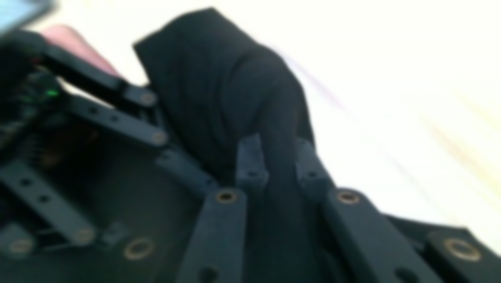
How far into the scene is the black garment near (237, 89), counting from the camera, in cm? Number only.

13.7

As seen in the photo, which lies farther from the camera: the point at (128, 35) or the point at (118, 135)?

point at (128, 35)

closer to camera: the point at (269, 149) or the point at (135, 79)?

point at (269, 149)

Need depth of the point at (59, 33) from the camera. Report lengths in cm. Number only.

15.6

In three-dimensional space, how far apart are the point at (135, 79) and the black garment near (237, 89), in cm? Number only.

15.0

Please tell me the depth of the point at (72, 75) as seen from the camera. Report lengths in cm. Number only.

12.1

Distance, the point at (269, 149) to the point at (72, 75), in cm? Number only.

10.0

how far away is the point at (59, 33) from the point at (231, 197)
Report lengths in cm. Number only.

16.1

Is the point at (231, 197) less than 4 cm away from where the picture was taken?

nope

